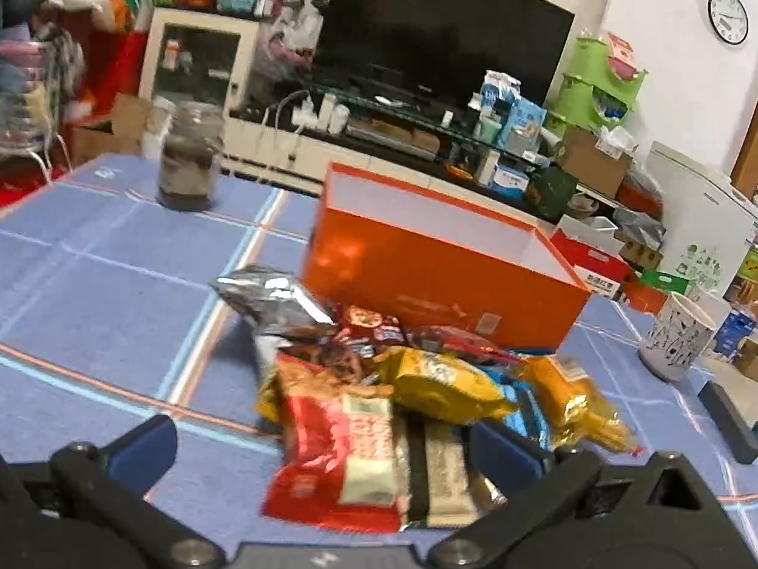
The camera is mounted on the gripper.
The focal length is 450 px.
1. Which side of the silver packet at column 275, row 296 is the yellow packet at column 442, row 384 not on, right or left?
Left.
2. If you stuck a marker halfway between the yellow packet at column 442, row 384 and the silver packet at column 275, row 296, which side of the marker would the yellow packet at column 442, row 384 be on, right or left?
Right.
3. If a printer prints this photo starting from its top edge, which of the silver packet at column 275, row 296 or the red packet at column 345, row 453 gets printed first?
The silver packet.
